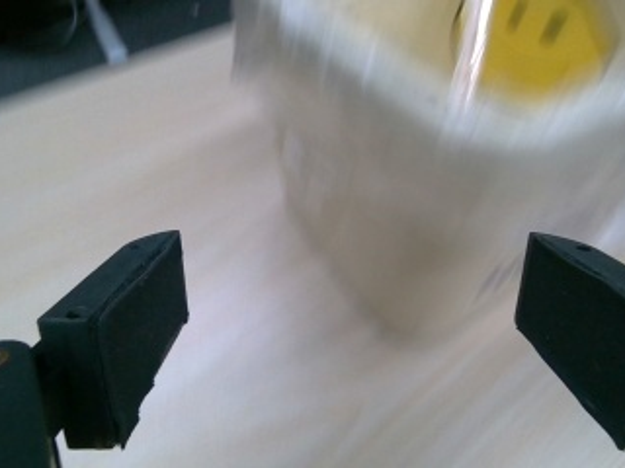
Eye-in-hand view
Prompt: Give me the range from the camera to the surface at (12, 127).
Response: 35.3 cm

Prompt: which is nearer, the surface at (258, 123) or the surface at (194, 426)
Response: the surface at (194, 426)

Prompt: Estimate the true distance between the surface at (106, 98) and the surface at (545, 49).
Response: 34.4 cm

Prompt: Distance between the surface at (36, 20) and the surface at (258, 123) please
Response: 166.4 cm

Prompt: Of the surface at (36, 20) and the surface at (67, 279), is the latter farther from the camera? Answer yes or no.
Response: no

Prompt: Tell me how far into the scene the surface at (106, 98) sits, measured from the camera.
Response: 37.6 cm

Prompt: So how far away from us is the surface at (545, 49) in this picture?
Response: 22.2 cm

Prompt: The surface at (194, 426) and the surface at (67, 279): distance?
Response: 12.6 cm

